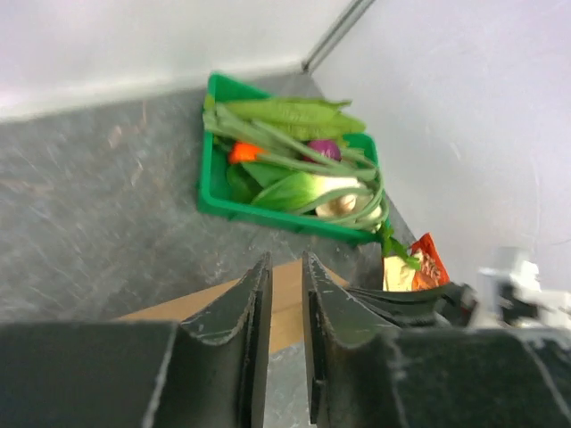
Depth comparison between pixel <439, 204> and pixel <401, 313>: which is farther?
Pixel <439, 204>
Depth comparison between pixel <379, 15> and pixel <193, 224>: which is farther?
Pixel <379, 15>
Depth comparison between pixel <499, 216> and pixel <311, 117>: which is farther?
Pixel <499, 216>
How far away does pixel <335, 49> sit from the point where this was shot?
About 810 mm
Measure the straight-line distance from pixel <379, 15> to pixel <439, 204>.
About 423 mm
